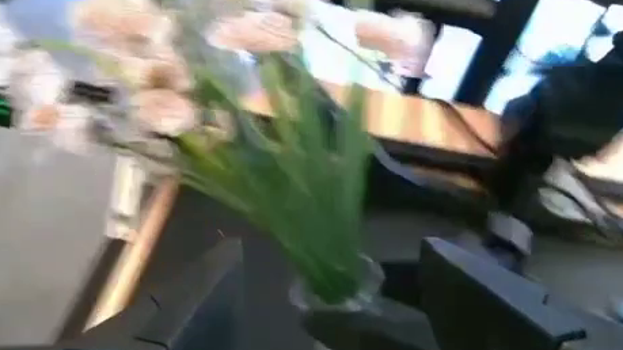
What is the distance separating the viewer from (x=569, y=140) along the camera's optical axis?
0.353 meters

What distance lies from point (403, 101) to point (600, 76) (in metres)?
0.273

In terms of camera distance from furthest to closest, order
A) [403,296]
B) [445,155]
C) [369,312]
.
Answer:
1. [445,155]
2. [403,296]
3. [369,312]

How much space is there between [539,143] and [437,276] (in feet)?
1.092

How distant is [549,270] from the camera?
0.425 meters

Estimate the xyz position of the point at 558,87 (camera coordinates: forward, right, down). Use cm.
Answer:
(35.4, 19.6, -7.0)

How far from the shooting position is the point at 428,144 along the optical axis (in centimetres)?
50.6

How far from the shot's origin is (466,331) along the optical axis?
0.275ft

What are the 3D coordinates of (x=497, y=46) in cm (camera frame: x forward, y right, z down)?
(71.4, 29.8, -20.6)

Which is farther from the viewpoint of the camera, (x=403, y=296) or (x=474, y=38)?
(x=474, y=38)

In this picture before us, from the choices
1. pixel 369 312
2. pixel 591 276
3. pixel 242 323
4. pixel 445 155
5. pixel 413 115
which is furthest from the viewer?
pixel 413 115

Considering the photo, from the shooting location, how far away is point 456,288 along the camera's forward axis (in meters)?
0.087

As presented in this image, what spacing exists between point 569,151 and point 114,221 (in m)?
0.397

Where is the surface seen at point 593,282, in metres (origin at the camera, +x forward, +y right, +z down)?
(0.423, 0.270, 0.103)

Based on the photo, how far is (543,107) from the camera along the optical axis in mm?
362

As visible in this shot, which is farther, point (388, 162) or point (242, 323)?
point (388, 162)

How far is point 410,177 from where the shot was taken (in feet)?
1.476

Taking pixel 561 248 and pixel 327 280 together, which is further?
pixel 561 248

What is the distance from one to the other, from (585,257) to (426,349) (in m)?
0.341

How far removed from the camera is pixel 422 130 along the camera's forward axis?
1.771 ft

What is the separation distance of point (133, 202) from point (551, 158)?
37.1cm

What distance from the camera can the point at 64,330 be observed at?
1.084 ft
